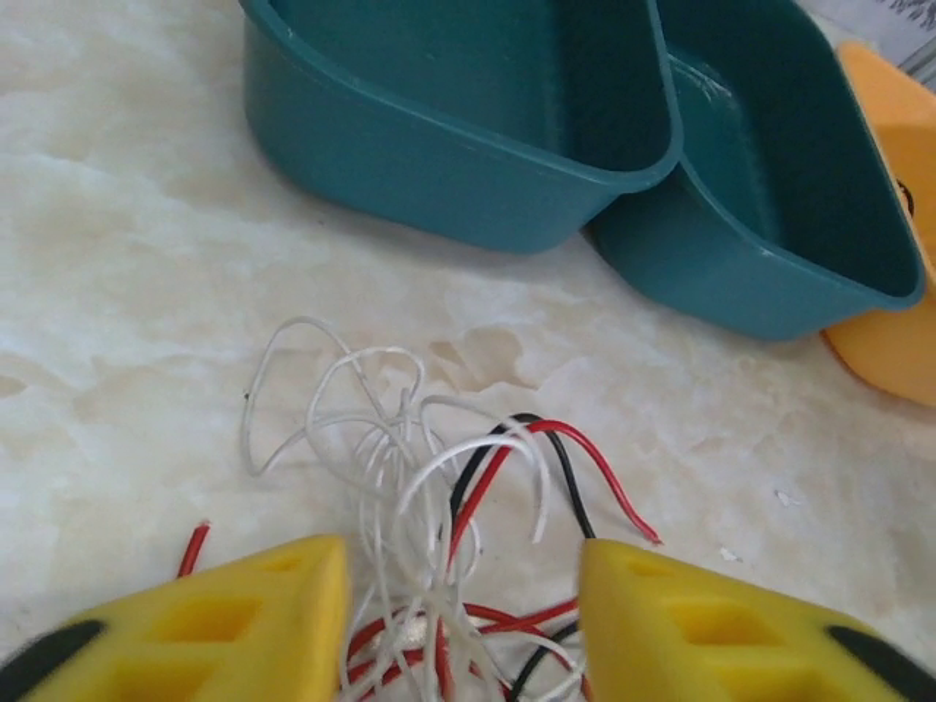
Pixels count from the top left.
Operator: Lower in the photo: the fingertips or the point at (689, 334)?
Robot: the fingertips
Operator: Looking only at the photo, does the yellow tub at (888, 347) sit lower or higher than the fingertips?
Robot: higher
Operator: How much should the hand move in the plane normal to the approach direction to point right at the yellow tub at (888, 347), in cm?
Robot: right by 22.7 and down by 5.7
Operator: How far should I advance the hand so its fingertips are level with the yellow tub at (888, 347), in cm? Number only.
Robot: 20.7
